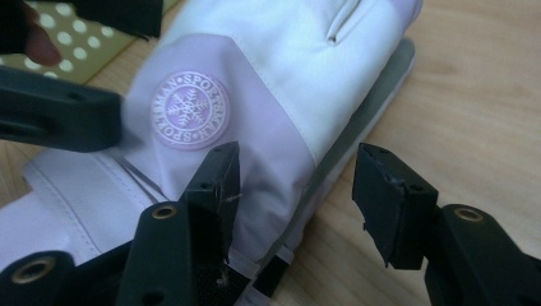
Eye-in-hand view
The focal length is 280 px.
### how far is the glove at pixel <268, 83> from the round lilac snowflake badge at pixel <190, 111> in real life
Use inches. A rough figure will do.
around 1 in

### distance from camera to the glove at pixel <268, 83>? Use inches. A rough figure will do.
around 4 in

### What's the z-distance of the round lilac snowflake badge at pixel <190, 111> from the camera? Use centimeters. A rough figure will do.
around 9 cm

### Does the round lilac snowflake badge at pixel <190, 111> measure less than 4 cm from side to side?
yep

